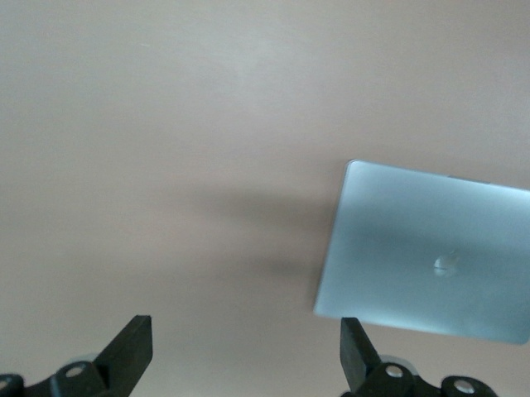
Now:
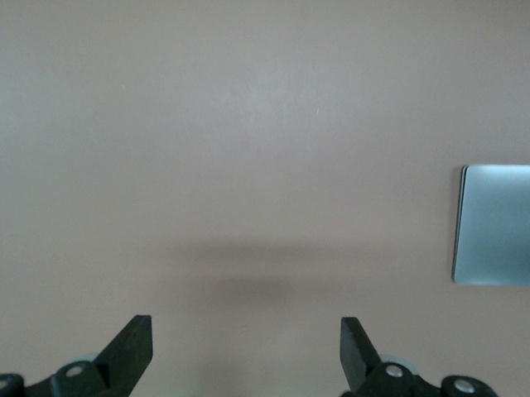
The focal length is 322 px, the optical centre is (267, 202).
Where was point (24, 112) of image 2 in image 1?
out of view
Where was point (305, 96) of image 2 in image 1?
[133, 20]
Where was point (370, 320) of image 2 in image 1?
[205, 342]
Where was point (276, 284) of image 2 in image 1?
[83, 280]
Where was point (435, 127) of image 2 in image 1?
[318, 98]
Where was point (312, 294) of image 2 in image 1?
[131, 299]
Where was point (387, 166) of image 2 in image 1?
[244, 144]
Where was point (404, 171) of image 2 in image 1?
[268, 155]
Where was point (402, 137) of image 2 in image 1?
[269, 105]
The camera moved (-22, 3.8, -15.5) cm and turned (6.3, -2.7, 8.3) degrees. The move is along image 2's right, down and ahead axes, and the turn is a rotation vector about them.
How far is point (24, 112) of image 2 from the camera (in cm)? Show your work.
Same point in image 1: out of view, so can't triangulate
Depth ≈ 54.3 cm
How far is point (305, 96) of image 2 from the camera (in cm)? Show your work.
Same point in image 1: (133, 20)
Lens distortion: small
Corrected for the turn = (133, 20) rotated by (-6.3, 2.7, -8.3) degrees = (136, 85)
Parallax in x = 136 − 305 = -169 px
Pixels from centre = 136 − 267 = -131 px
Depth = (focal length × move right − pixels from centre × move ahead) / parallax = (322 × (-22) − (-131) × (-15.5)) / (-169) = (-7084 − 2030.5) / (-169) = -9114.5 / (-169) = 53.9 cm
